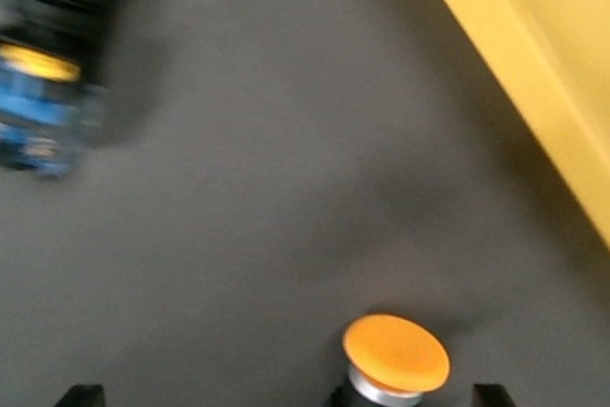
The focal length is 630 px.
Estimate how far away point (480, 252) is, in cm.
23.1
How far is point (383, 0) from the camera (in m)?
0.203
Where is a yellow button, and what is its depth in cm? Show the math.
Position in the image: (389, 349)
Endpoints: (351, 325), (443, 383)
Apparent span = √((443 − 351)² + (383 − 325)²) = 109 px
Real span ≈ 3.7 cm
Depth = focal length × real span / apparent span = 630 × 3.7 / 109 = 21.4 cm
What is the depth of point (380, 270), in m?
0.231
